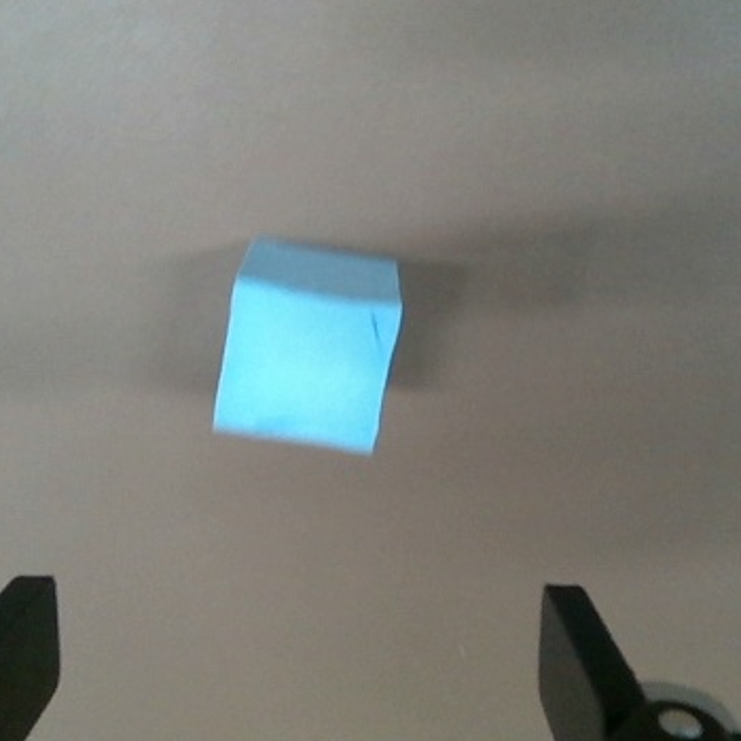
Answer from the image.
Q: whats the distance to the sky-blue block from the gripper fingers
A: 146 millimetres
